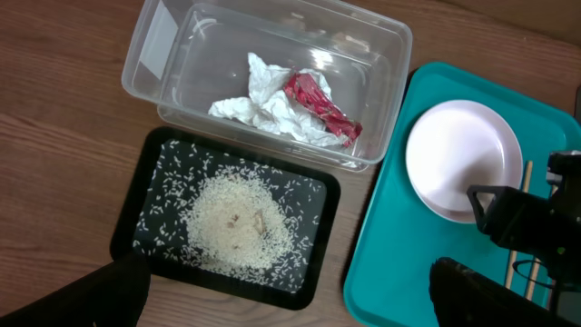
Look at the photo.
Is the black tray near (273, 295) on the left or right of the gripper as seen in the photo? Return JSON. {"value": "left"}
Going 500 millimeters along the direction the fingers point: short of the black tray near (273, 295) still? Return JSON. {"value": false}
